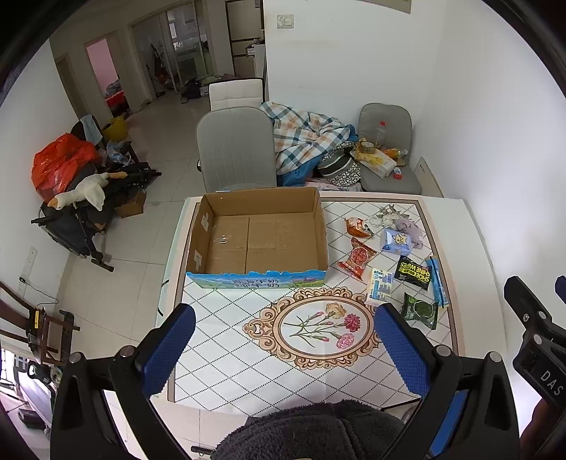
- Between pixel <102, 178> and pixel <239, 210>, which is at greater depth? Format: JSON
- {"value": "pixel <102, 178>"}
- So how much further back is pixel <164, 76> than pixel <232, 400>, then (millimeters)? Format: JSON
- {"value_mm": 2512}
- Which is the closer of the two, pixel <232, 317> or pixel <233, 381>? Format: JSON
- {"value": "pixel <233, 381>"}
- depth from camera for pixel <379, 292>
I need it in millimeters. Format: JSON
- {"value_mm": 472}
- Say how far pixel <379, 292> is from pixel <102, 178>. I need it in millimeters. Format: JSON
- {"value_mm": 1811}
